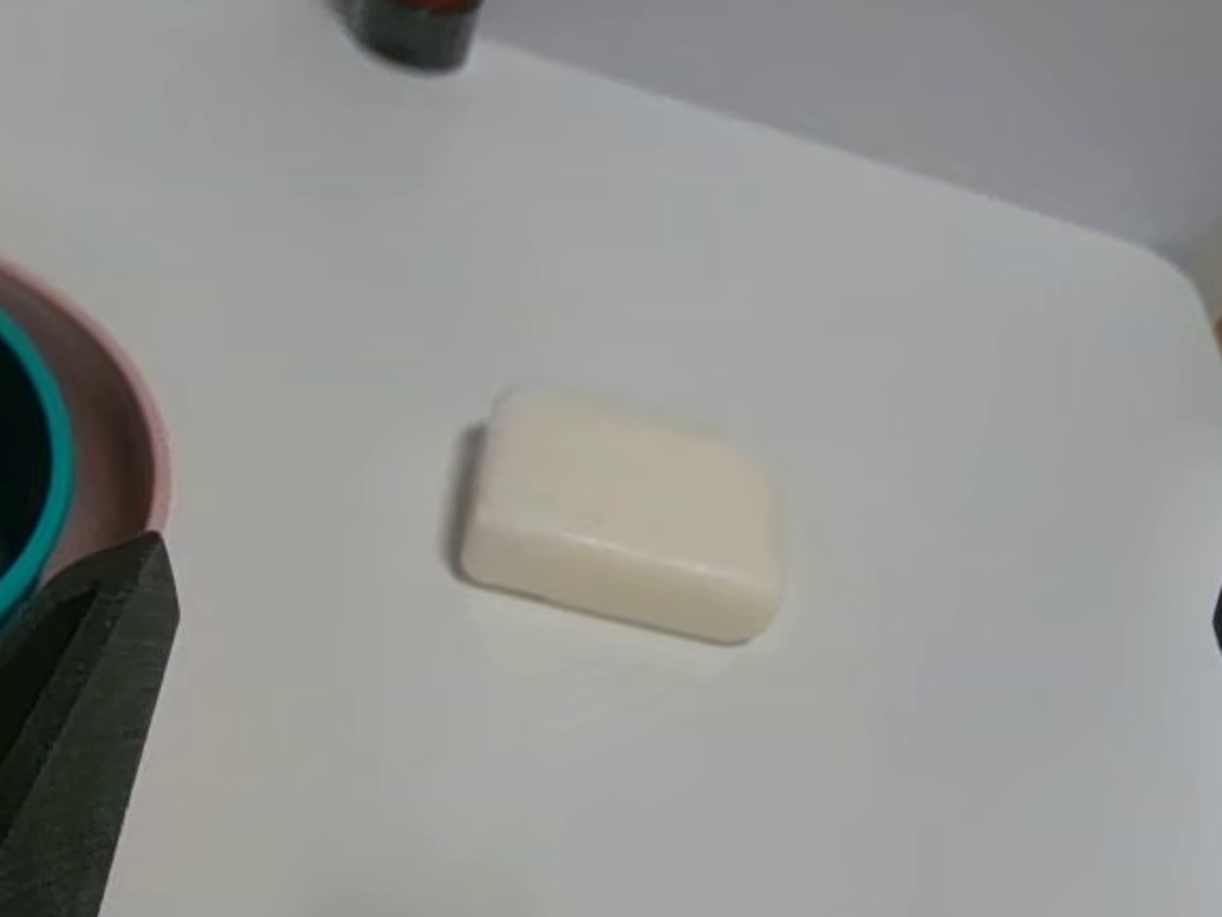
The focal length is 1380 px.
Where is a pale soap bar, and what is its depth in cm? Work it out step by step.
Location: (622, 523)
Endpoints: (477, 477), (779, 553)
Span in the image = sqrt((779 - 477)**2 + (553 - 477)**2) = 311 px
Actual span ~ 8.3 cm
Depth = focal length * actual span / span in the image = 1380 * 8.3 / 311 = 36.8 cm
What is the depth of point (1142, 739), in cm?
40.7
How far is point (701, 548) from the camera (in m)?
0.364
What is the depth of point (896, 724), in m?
0.384
